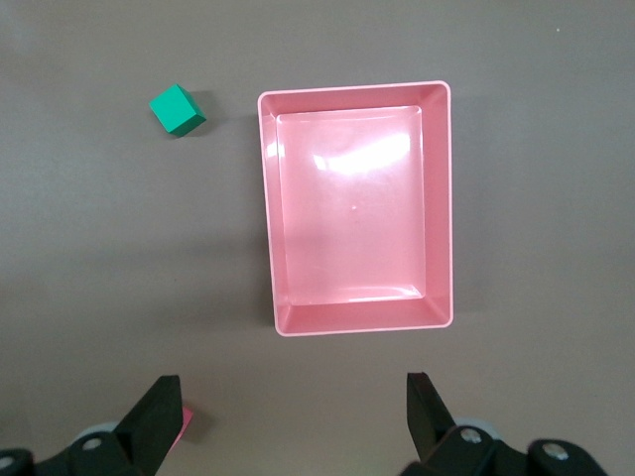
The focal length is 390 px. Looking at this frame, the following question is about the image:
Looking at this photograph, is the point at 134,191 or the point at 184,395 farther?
the point at 184,395

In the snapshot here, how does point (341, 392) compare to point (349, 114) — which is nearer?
point (349, 114)

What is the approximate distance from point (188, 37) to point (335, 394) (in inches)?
23.64

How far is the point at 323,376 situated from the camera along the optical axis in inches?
24.94

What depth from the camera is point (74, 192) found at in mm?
591

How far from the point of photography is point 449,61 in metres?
0.556

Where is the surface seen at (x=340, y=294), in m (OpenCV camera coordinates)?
(0.033, 0.087, 0.613)

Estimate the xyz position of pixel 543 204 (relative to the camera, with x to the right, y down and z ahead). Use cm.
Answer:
(34.4, -5.4, 58.6)

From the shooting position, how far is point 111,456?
9.8 cm

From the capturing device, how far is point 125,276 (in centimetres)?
61.1

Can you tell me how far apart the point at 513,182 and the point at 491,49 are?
19.8 centimetres

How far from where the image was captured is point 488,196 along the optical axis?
58.6 centimetres

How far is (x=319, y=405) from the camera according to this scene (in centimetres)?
64.2

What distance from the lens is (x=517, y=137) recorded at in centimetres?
57.2

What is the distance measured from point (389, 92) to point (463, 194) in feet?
0.652

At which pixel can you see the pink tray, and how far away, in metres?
(347, 213), 0.592 metres

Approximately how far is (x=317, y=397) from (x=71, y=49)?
2.155 feet

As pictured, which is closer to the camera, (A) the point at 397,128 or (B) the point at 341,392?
(A) the point at 397,128
